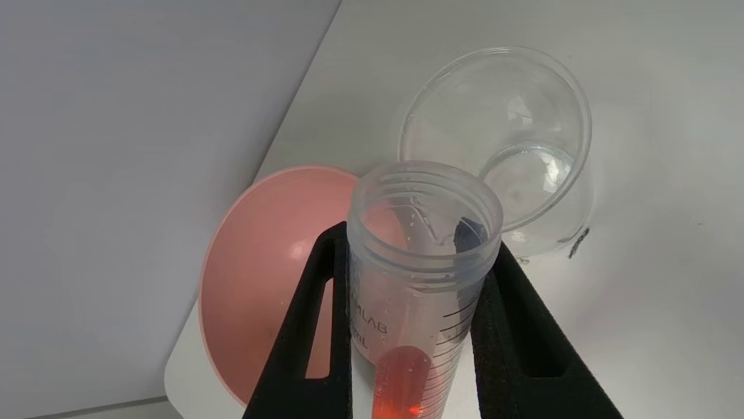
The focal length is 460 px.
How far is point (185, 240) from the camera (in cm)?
36.4
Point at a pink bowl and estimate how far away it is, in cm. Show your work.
Position in the image: (294, 203)
Opposite edges: (210, 358), (312, 165)
Span in the image = √((312 − 210)² + (358 − 165)²) = 218 px
Real span ≈ 13.6 cm
Depth = focal length × real span / span in the image = 460 × 13.6 / 218 = 28.7 cm
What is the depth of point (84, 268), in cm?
30.9
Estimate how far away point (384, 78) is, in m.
0.345
